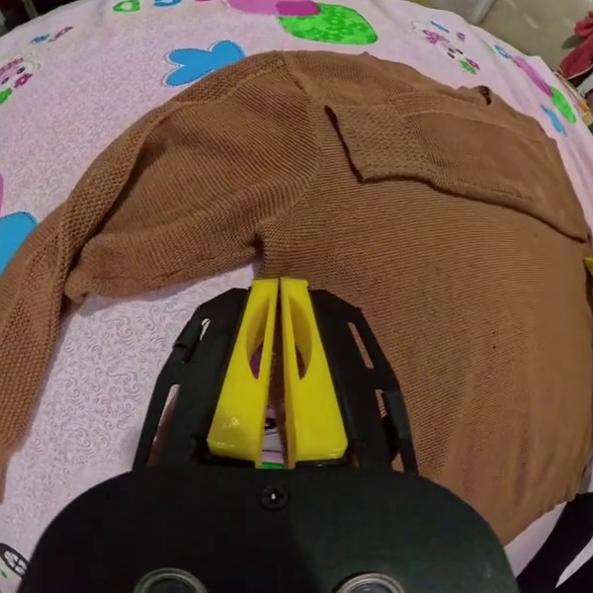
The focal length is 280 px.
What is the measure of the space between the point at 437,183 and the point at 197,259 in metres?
0.223

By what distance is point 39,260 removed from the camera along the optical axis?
14.6 cm

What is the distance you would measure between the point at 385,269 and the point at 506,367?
16.6 centimetres

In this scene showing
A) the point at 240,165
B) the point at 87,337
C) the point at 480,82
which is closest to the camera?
the point at 87,337

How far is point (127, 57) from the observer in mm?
212

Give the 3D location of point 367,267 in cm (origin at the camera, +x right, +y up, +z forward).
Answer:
(5.3, 2.2, 20.7)

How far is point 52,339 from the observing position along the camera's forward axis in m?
0.150

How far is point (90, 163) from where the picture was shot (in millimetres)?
188

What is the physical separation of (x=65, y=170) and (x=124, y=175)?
0.295ft

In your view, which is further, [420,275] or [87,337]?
[420,275]

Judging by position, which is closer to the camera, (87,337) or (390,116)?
(87,337)

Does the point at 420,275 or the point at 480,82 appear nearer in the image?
the point at 420,275

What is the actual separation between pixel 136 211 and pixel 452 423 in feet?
1.009

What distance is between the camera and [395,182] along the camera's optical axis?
0.748 feet

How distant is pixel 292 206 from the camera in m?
0.198

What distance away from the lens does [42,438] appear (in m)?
0.147

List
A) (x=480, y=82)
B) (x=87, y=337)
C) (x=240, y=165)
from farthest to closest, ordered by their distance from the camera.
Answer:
(x=480, y=82), (x=240, y=165), (x=87, y=337)

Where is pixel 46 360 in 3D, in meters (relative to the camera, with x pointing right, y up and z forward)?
(-0.183, -0.050, 0.151)

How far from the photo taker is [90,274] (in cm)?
15.1

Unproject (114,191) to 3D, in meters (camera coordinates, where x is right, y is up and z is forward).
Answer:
(-0.131, 0.076, 0.166)

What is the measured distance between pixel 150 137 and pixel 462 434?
357 millimetres

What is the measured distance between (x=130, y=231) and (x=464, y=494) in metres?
0.359

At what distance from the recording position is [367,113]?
232mm
